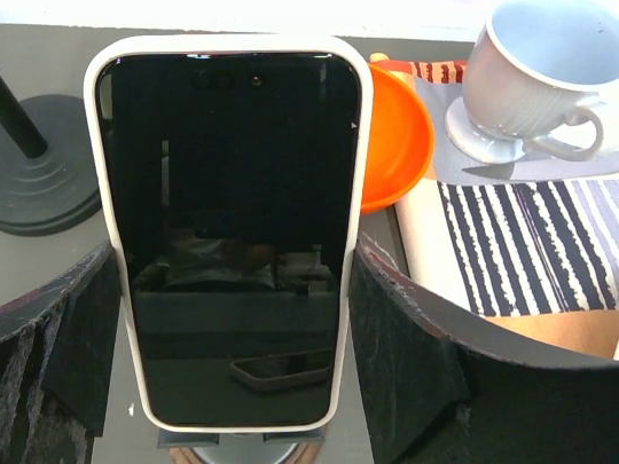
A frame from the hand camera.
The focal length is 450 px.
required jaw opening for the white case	7.5 centimetres.
